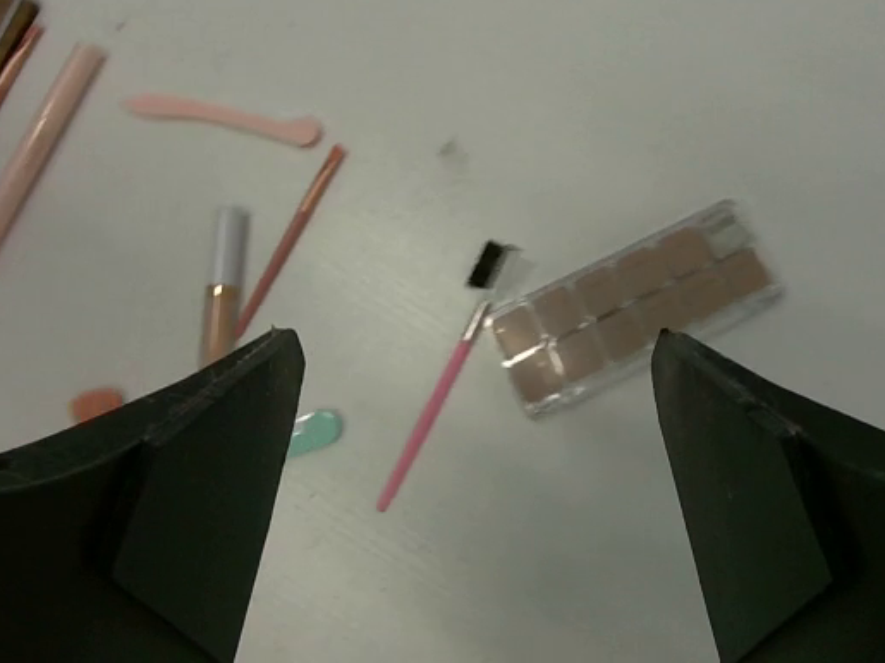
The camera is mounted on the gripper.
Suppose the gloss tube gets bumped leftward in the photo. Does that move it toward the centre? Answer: No
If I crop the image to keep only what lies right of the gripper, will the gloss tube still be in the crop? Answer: No
